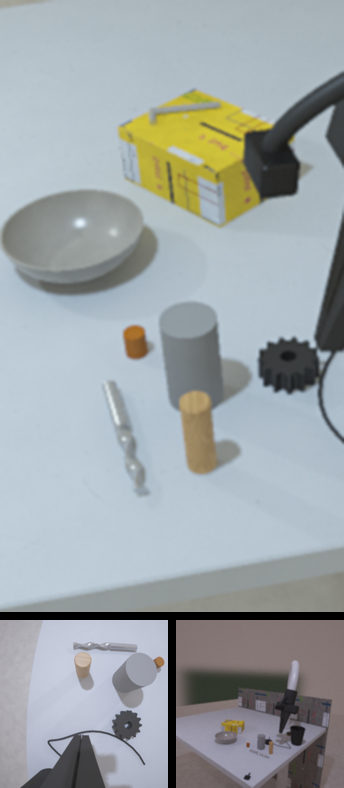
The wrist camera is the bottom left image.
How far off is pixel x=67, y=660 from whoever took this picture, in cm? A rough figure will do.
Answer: 23 centimetres.
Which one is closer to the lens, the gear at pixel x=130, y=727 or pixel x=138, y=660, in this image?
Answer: Pixel x=138, y=660 is closest.
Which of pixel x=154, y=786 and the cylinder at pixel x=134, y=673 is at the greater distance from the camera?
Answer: Pixel x=154, y=786, I'd say.
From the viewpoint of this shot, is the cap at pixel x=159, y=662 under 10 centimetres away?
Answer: no
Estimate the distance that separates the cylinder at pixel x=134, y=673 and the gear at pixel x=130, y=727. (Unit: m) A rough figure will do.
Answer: 0.10 metres or so.
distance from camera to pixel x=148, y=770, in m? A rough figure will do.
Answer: That's 0.22 metres.
